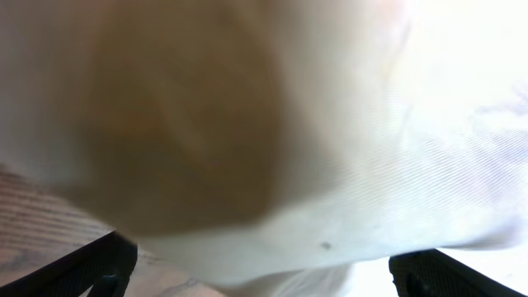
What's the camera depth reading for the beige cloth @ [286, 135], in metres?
0.117
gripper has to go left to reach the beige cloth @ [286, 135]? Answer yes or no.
No.
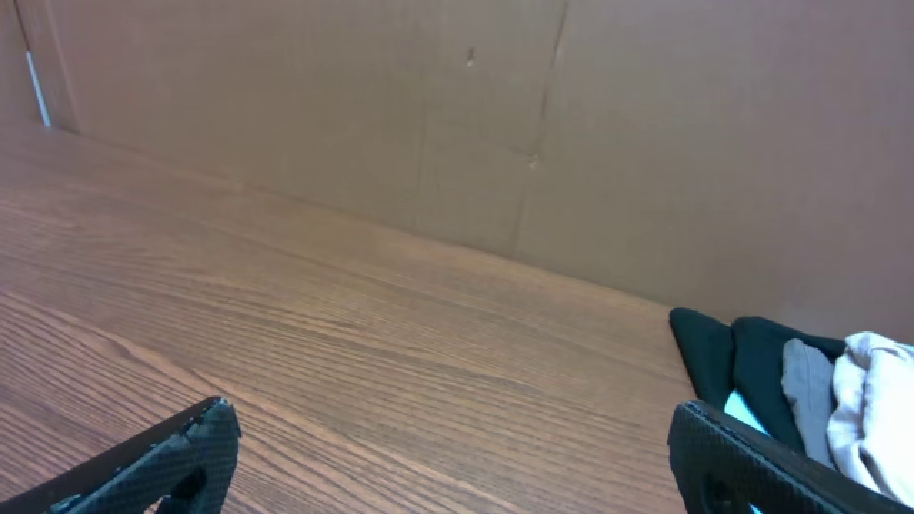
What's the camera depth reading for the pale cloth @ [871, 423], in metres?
0.335
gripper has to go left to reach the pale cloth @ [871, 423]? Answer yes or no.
No.
